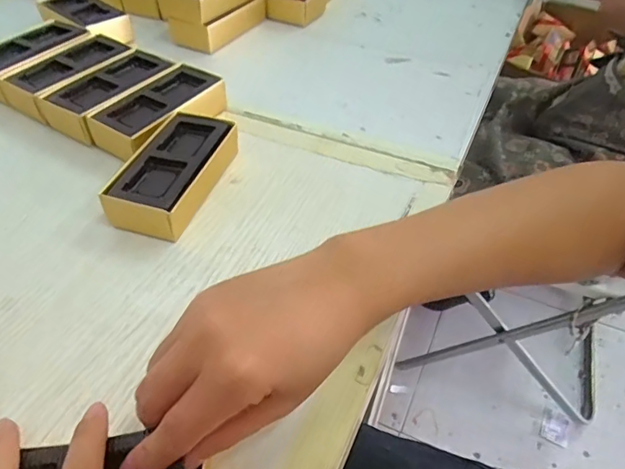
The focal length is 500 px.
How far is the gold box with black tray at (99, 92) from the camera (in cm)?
46.7
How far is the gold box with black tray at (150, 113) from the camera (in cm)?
44.9
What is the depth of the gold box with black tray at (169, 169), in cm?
38.9
